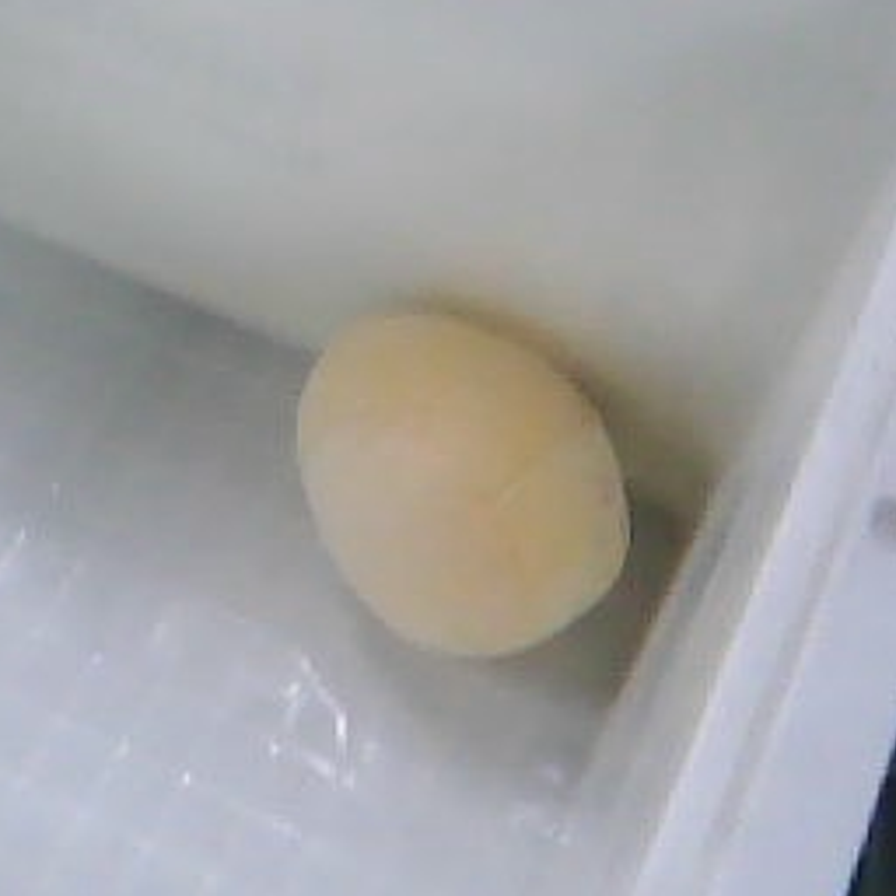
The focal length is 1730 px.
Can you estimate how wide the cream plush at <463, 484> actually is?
That'd be about 7.1 centimeters.
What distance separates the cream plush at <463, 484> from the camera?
Roughly 35.9 centimeters from the viewpoint.
